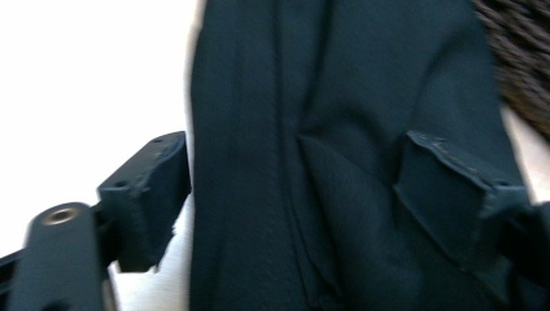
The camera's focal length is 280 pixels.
Query: Give me the direct distance from the cloth near x=337, y=130 to the spot at x=340, y=175. Report lengths in centimeters.
Result: Around 2.1 centimeters, point to point.
Query: Give me the direct distance from the spot at x=350, y=254 to the spot at x=519, y=93. Report lengths in centimeters.
Result: Around 16.3 centimeters, point to point.
Query: Give me the direct distance from the spot at x=356, y=135 to the spot at x=392, y=297. Report lengths in centimeters.
Result: Around 6.3 centimeters, point to point.
